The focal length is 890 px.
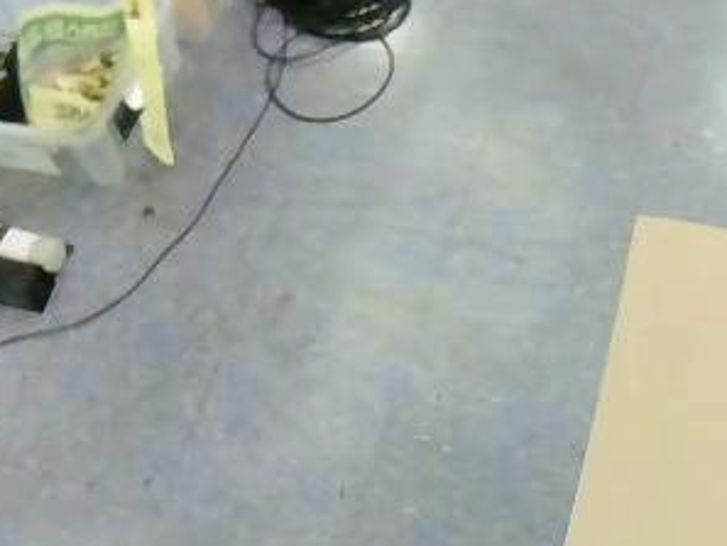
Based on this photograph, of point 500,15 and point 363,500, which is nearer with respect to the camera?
point 363,500

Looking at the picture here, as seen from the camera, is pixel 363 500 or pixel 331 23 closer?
pixel 363 500

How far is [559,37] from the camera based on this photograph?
72.27 inches

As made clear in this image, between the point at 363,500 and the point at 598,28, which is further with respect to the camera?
the point at 598,28

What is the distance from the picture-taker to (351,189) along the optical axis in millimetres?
1704

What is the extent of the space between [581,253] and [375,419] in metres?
0.479

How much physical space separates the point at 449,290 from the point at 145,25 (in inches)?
31.46

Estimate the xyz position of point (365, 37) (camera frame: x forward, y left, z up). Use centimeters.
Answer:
(190.2, 0.0, 51.5)

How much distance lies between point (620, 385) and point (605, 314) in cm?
111.9

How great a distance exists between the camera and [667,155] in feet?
5.407

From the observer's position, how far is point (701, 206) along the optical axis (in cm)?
158.1

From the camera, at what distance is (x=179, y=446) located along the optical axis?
149.2 centimetres

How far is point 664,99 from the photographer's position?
67.72 inches

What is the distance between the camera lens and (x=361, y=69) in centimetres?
185.9

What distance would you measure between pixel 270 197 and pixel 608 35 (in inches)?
31.34

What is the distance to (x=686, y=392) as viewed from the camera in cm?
41.7

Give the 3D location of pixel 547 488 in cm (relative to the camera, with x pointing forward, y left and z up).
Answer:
(137.3, -29.4, -34.4)

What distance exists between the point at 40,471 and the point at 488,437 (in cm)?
80.0

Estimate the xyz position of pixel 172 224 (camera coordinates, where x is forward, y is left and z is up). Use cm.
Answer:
(172.9, 37.7, 10.1)

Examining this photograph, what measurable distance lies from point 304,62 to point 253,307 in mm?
595

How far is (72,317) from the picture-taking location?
5.437 ft
